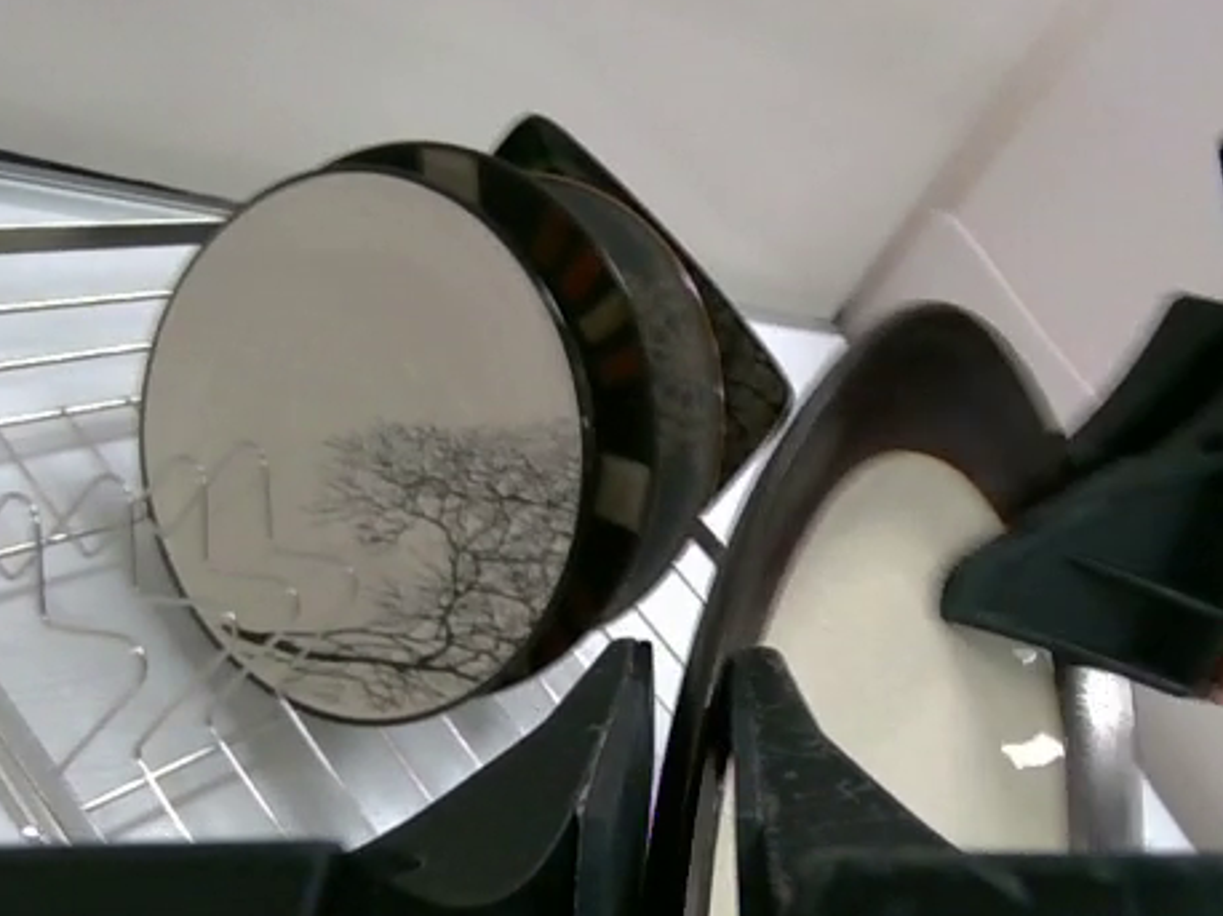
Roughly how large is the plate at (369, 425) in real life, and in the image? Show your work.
Physical span: about 21.0 cm
Opposite edges: (367, 169), (367, 722)
Apparent span = 722 - 169 = 553 px
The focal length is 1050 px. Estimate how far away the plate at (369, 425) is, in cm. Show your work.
Depth = focal length * physical span / apparent span = 1050 * 21.0 / 553 = 39.9 cm
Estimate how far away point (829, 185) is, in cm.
91.8
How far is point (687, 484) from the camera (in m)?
0.426
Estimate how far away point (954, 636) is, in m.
0.248
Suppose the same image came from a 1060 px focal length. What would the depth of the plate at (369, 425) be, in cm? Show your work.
Depth = focal length * physical span / apparent span = 1060 * 21.0 / 553 = 40.3 cm
